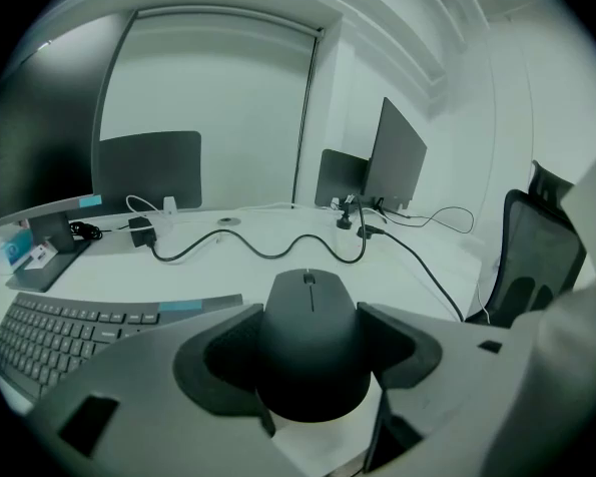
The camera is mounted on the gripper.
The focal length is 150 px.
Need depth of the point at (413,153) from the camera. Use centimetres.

58.3

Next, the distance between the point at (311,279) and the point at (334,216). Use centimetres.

45.5

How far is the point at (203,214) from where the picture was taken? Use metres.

0.437

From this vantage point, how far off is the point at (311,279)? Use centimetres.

12.7

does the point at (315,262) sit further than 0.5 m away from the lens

No

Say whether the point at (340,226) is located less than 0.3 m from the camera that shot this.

No

